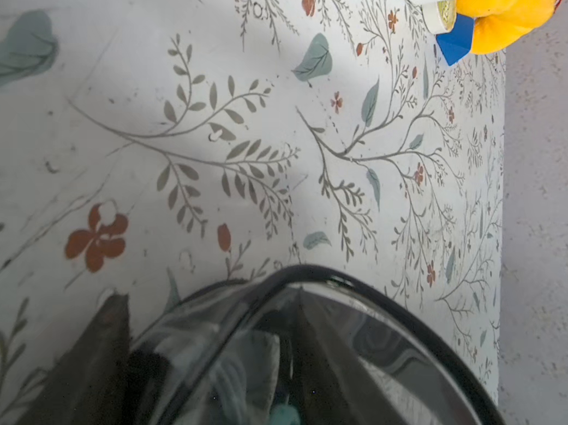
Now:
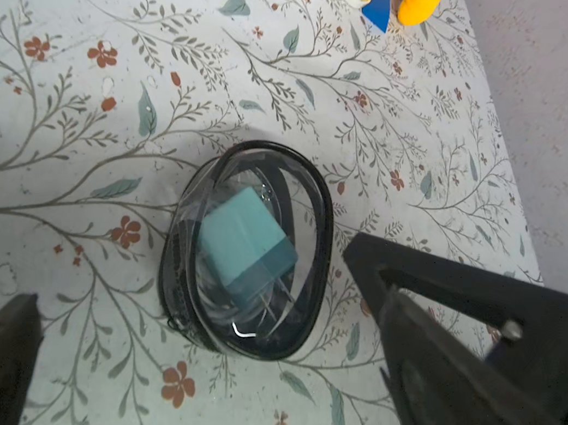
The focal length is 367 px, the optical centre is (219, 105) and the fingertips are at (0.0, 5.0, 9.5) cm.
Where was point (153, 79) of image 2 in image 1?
[188, 255]
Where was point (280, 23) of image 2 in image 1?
[361, 79]
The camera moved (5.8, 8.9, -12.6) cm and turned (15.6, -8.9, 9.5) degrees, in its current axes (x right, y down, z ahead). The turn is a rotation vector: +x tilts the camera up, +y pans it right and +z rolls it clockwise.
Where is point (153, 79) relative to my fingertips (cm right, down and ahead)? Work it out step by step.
Same point in image 1: (188, 255)
Lens distortion: small
Corrected for the turn = (188, 255) rotated by (-15.6, 8.9, -9.5) degrees = (284, 390)
Shift in y = 390 - 79 = 311 px
Pixels from centre = 390 - 105 = 285 px
Depth = (focal length * move down - pixels from centre * move ahead) / shift = (367 * 8.9 - 285 * (-12.6)) / 311 = (3266.3 - (-3591)) / 311 = 6857.3 / 311 = 22.0 cm
Right of the camera = (x - centre x) * depth / focal length = (153 - 219) * 22.0 / 367 = -4.0 cm
Down from the camera = (y - centre y) * depth / focal length = (79 - 105) * 22.0 / 367 = -1.6 cm
Offset = (right, down, depth) - fingertips = (-4.0, -1.6, 22.0) - (0.0, 5.0, 9.5) = (-4.0, -6.6, 12.5) cm
Between the fingers? no
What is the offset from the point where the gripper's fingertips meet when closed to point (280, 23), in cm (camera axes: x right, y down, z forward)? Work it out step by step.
Same point in image 1: (361, 79)
Lens distortion: small
Corrected for the turn = (361, 79) rotated by (-15.6, 8.9, -9.5) degrees = (435, 151)
Shift in x = 435 - 280 = 155 px
Pixels from centre = 435 - 219 = 216 px
Depth = (focal length * move right - pixels from centre * move ahead) / shift = (367 * 5.8 - 216 * (-12.6)) / 155 = (2128.6 - (-2721.6)) / 155 = 4850.2 / 155 = 31.3 cm
Right of the camera ≈ 5.2 cm
Down from the camera ≈ -6.6 cm
Offset = (right, down, depth) - fingertips = (5.2, -6.6, 31.3) - (0.0, 5.0, 9.5) = (5.2, -11.6, 21.8) cm
Between the fingers? no
